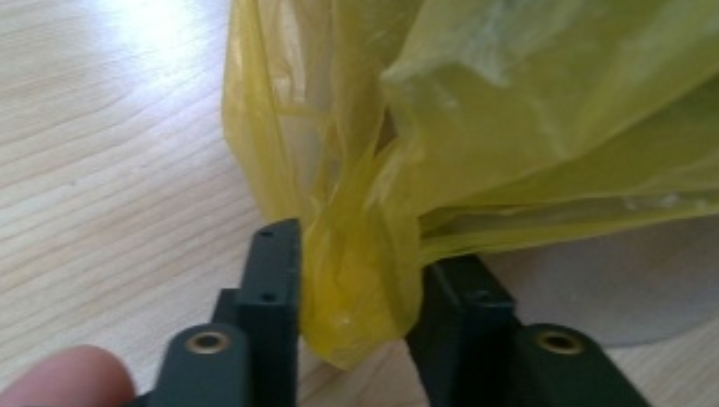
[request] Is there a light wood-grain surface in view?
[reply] Yes, there is
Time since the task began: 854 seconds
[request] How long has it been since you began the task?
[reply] 854 seconds
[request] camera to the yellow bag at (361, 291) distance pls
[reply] ~8.8 centimetres.
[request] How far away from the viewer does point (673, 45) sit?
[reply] ~7.0 centimetres.
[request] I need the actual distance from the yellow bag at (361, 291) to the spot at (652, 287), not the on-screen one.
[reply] ~10.1 centimetres.
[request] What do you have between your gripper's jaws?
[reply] Part of a yellow plastic bag
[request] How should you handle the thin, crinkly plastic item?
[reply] Gently, so it doesn't tear
